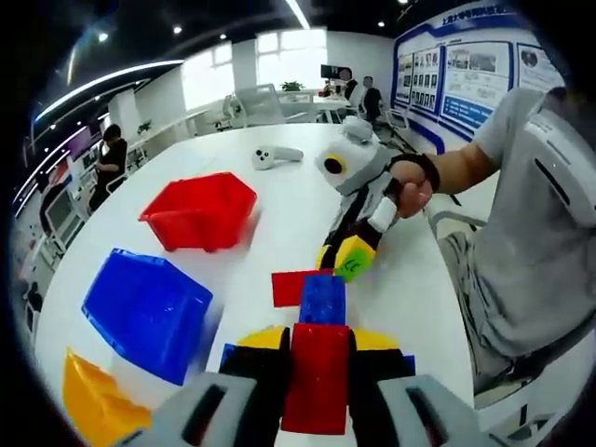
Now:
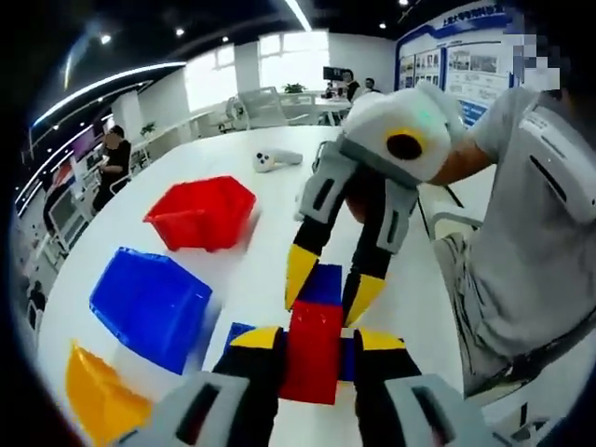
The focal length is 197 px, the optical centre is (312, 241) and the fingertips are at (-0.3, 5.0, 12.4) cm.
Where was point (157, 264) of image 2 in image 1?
[153, 267]
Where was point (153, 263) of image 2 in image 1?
[148, 265]
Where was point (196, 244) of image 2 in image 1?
[195, 244]
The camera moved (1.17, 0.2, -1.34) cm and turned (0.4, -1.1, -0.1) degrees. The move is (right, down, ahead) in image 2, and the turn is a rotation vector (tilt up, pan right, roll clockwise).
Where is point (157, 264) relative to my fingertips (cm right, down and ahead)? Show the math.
Same point in image 1: (153, 267)
Lens distortion: too large to triangulate
Estimated depth ≈ 17.7 cm
Right of the camera ≈ -18.2 cm
Down from the camera ≈ 2.7 cm
Offset = (right, down, depth) − fingertips = (-18.2, 2.7, 17.7) − (-0.3, 5.0, 12.4) = (-17.9, -2.3, 5.3) cm
Between the fingers? no
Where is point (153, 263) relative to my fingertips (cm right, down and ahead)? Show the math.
Same point in image 1: (148, 265)
Lens distortion: too large to triangulate
Estimated depth ≈ 17.7 cm
Right of the camera ≈ -19.1 cm
Down from the camera ≈ 2.6 cm
Offset = (right, down, depth) − fingertips = (-19.1, 2.6, 17.7) − (-0.3, 5.0, 12.4) = (-18.8, -2.4, 5.3) cm
Between the fingers? no
